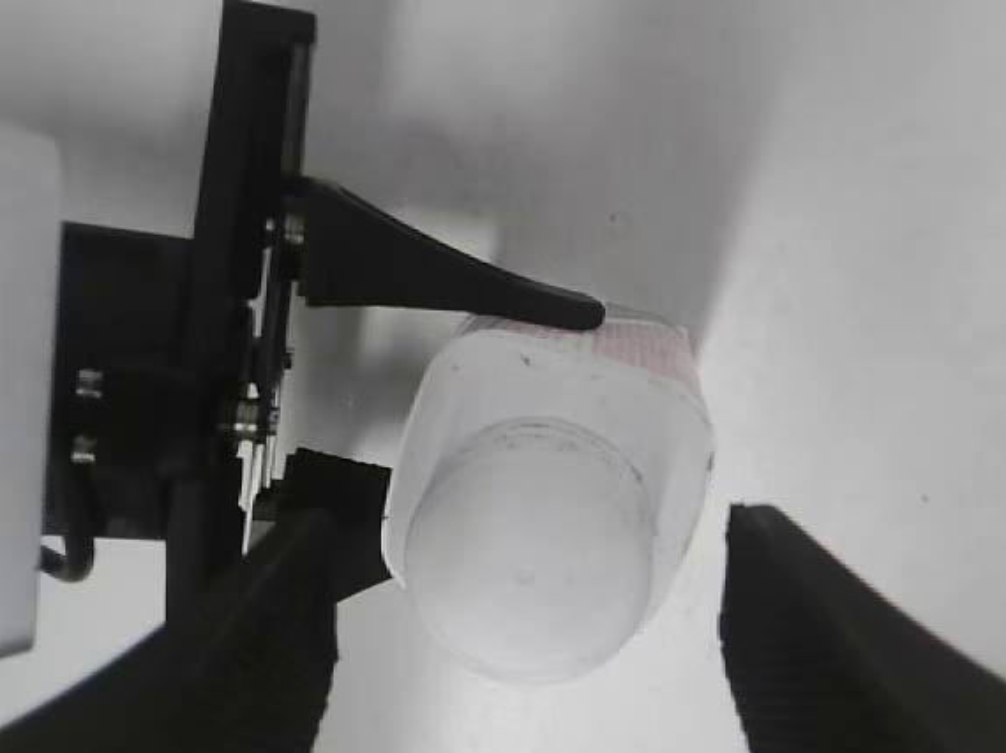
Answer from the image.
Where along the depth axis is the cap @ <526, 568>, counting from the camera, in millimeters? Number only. 132
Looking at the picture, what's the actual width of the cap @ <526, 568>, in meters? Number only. 0.038
